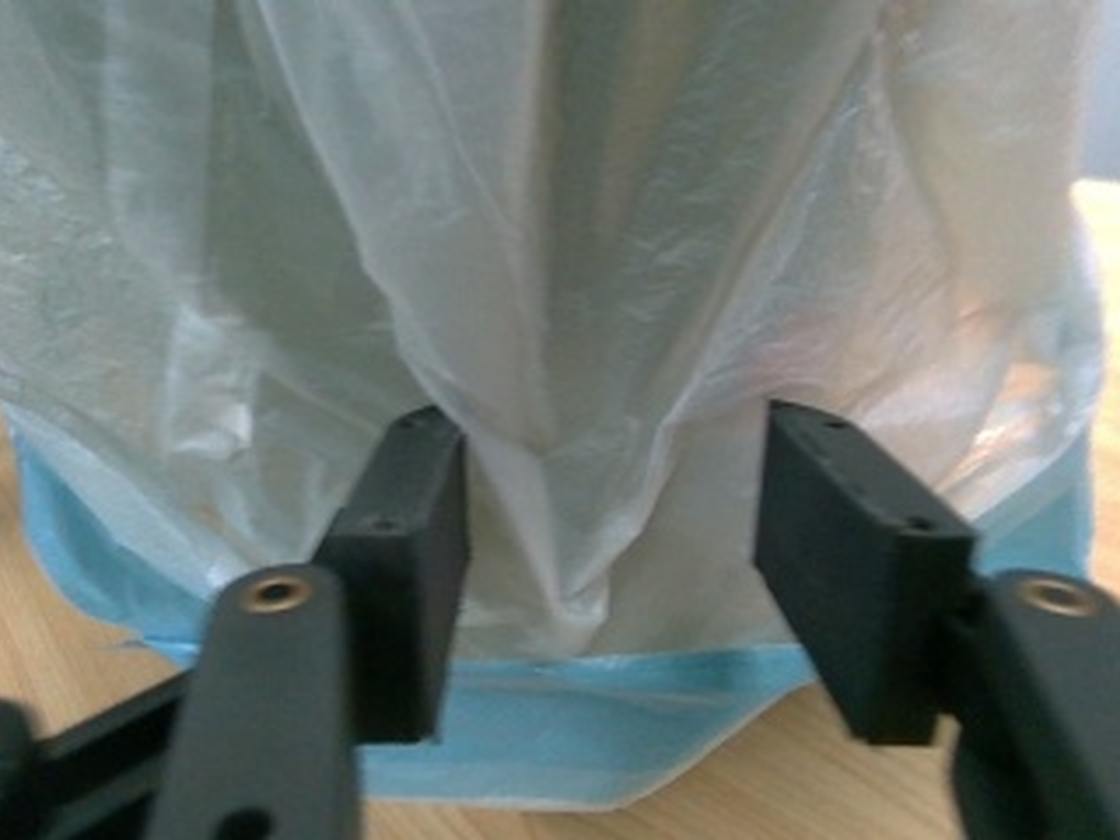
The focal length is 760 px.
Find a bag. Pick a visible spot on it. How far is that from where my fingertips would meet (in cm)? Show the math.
Where the fingertips would meet: pixel (608, 463), depth ≈ 11.2 cm
Bag: pixel (579, 488), depth ≈ 9.6 cm
Forward = object depth − fingertip depth = 9.6 − 11.2 = -1.6 cm
Right of the fingertips ≈ -0.5 cm
Down from the fingertips ≈ 0.2 cm
Straight-line distance = √(forward² + right² + down²) = √((-1.6)² + (-0.5)² + 0.2²) = 1.7 cm
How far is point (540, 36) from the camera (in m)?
0.069
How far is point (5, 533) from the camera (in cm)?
31.2
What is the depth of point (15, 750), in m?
0.052
